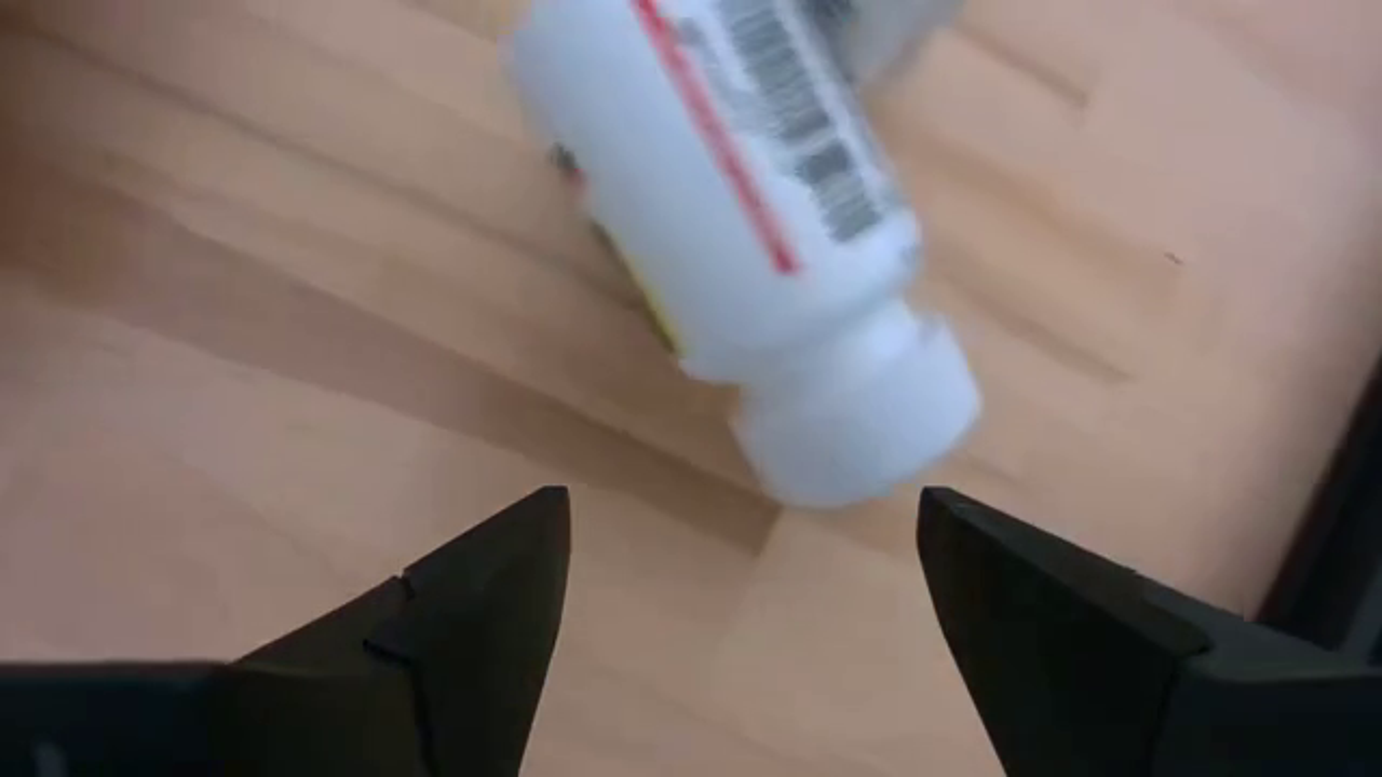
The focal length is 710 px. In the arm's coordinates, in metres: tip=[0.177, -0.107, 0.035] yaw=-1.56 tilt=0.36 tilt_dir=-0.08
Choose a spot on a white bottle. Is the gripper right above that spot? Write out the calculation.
White bottle: at (687, 93)
Where the gripper would land: (724, 475)
Error right in the image ≈ -0.010 m
Error up in the image ≈ 0.062 m
Image right, in the arm's axes = (cos(yaw), sin(yaw)) = (cos(-1.56), sin(-1.56)) = (0.011, -1.000)
Image up, in the arm's axes = (-sin(yaw), cos(yaw)) = (1.000, 0.011)
Move = error right × image right + error up × image up = -0.010 × (0.011, -1.000) + 0.062 × (1.000, 0.011) = (0.062, 0.011) m
Goal = tip + move = (0.177, -0.107) + (0.062, 0.011) = (0.239, -0.096) m
Distance to move = √(0.062² + 0.011²) = 0.063 m
Lined up (within 0.02 m)? 0.063 ≥ 0.02, so no
